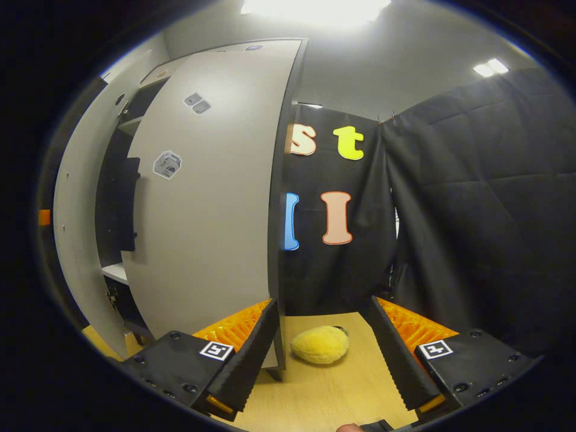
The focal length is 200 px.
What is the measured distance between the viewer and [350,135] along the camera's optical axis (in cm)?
106.3

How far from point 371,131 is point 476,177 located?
2.604 feet

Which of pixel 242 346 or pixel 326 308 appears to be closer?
pixel 242 346

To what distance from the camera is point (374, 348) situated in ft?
1.427

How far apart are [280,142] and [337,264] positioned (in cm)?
86.4

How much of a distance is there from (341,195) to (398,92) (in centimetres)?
105.7

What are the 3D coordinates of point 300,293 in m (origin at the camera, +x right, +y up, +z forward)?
(0.055, -0.465, 0.951)

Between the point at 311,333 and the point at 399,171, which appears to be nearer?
the point at 311,333

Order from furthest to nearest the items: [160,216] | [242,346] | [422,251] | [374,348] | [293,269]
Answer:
1. [293,269]
2. [422,251]
3. [374,348]
4. [160,216]
5. [242,346]

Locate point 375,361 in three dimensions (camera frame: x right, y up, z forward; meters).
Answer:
(0.233, -0.499, 0.372)

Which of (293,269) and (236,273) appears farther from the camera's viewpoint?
(293,269)

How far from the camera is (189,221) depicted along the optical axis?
0.831 ft

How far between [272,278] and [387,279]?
90.3 cm

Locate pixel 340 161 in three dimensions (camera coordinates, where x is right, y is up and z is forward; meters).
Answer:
(0.289, 0.354, 1.027)

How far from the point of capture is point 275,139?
0.910 ft

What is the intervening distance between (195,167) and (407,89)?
1512mm

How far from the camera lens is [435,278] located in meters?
0.642

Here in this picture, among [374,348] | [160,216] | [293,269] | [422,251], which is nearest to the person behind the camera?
[160,216]

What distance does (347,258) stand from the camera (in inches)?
39.21

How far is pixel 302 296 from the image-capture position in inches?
37.43

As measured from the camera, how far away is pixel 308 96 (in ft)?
3.547

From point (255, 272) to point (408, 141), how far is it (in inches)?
44.11

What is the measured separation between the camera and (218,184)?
0.260 metres
